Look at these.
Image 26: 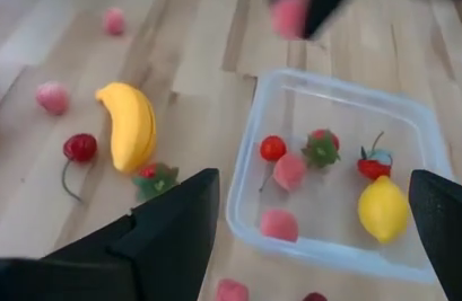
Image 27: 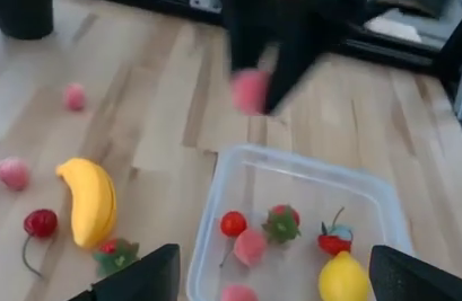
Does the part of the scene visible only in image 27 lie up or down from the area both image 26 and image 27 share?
up

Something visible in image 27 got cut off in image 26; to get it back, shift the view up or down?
up

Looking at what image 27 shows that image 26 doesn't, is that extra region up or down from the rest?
up

